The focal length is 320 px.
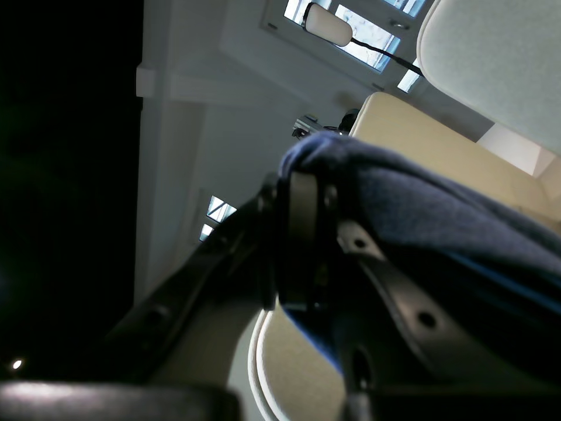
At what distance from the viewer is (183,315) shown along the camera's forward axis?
6.4 cm

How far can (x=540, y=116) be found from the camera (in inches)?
14.66

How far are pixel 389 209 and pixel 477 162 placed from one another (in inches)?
24.17

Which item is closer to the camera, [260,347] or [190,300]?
[190,300]

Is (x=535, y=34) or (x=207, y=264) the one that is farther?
(x=535, y=34)

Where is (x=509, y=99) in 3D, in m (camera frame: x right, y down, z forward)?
(0.278, -0.135, 0.369)

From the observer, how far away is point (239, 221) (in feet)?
0.324

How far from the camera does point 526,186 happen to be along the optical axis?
614 millimetres

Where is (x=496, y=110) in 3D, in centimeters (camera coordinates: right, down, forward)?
(26.7, -12.4, 37.8)

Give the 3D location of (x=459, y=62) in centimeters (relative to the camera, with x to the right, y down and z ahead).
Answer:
(20.8, -17.2, 35.9)

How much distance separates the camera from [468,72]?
1.189 feet

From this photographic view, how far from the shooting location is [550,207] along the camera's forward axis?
23.25 inches

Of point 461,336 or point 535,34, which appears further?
point 535,34

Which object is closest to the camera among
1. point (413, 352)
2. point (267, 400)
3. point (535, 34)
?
point (413, 352)

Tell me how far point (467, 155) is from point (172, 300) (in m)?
0.682

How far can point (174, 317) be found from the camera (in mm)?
64

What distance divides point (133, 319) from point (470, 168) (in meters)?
0.653

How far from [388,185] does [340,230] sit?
3.3cm

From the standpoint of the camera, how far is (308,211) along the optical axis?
0.098 meters

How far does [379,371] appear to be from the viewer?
6.8cm

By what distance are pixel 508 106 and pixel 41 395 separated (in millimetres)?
478

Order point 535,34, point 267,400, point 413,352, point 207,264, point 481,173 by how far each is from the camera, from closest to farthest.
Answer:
1. point 413,352
2. point 207,264
3. point 267,400
4. point 535,34
5. point 481,173

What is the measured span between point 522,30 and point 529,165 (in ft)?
1.820
